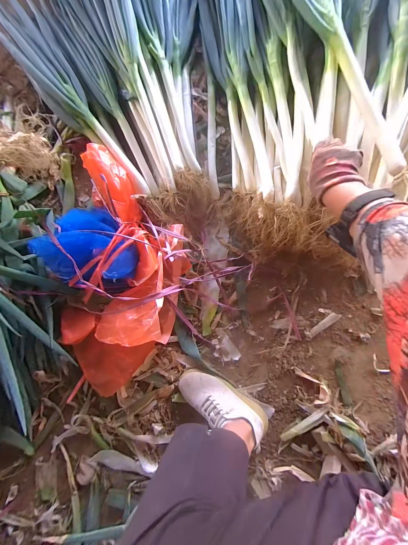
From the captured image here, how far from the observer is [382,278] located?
0.796 feet

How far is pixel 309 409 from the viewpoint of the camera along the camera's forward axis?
0.56m

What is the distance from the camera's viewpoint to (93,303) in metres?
0.62

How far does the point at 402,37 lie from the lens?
1.407 ft

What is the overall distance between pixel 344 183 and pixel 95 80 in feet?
2.59

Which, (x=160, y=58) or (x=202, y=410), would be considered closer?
(x=202, y=410)

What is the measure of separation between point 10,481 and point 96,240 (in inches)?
27.59

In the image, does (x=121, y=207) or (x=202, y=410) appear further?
(x=121, y=207)

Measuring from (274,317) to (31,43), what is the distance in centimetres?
112.2

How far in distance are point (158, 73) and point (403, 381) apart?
892mm

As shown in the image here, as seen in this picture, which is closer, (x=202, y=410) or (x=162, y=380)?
(x=202, y=410)

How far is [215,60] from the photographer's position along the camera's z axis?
0.62 m

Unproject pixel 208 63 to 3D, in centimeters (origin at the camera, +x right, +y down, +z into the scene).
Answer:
(1.3, -62.3, 63.9)

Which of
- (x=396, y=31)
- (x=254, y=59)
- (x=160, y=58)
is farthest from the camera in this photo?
(x=160, y=58)

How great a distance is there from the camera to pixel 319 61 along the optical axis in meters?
0.53

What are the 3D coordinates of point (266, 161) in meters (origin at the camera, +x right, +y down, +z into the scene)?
(0.158, -0.277, 0.537)

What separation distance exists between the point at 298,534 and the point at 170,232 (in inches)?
22.52

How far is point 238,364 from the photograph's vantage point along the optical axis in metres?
0.60

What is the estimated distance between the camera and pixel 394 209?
26.1 cm

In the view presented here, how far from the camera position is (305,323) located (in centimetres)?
59.4

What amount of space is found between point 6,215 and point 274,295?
0.81m

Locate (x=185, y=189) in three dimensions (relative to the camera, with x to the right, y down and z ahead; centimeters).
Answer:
(-5.1, -23.0, 59.5)

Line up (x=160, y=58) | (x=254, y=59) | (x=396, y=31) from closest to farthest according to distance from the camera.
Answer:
(x=396, y=31) → (x=254, y=59) → (x=160, y=58)
